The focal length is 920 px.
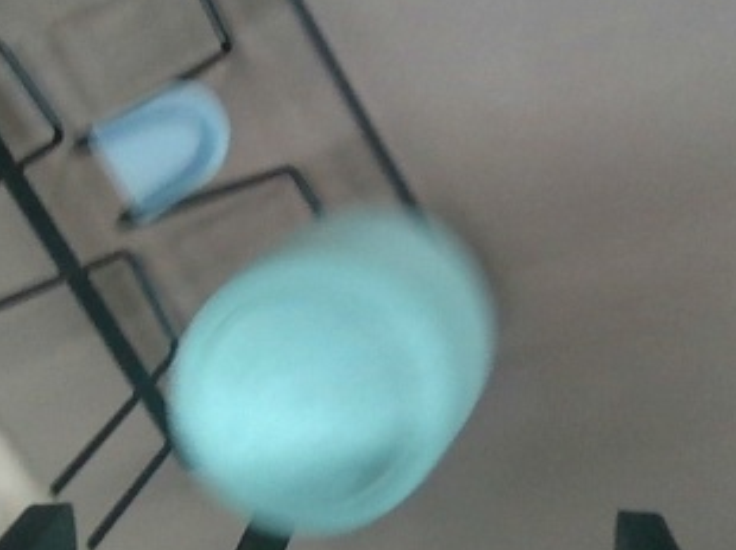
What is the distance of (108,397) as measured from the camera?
1.245 ft

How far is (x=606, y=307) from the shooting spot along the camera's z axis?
0.33 metres

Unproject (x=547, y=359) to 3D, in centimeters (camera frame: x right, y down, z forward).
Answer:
(6.7, 3.1, 34.3)

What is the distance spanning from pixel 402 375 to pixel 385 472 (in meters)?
0.03

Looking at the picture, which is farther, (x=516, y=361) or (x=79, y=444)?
(x=79, y=444)

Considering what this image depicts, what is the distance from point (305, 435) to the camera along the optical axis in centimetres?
23.2

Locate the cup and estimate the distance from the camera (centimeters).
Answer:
[335, 371], 23.1 centimeters

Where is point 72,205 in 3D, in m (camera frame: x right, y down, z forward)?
(-0.112, -0.027, 0.354)

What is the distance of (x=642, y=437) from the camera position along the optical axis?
1.137 ft

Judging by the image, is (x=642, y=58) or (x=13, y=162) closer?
(x=642, y=58)

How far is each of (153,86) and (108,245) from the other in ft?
0.21

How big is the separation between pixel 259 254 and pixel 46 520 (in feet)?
0.68

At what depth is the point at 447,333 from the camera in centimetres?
24.1

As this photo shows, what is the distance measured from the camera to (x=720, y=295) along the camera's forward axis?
0.32 meters

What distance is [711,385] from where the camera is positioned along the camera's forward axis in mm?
336

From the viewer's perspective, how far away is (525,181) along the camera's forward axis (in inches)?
12.71

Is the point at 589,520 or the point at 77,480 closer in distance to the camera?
the point at 589,520
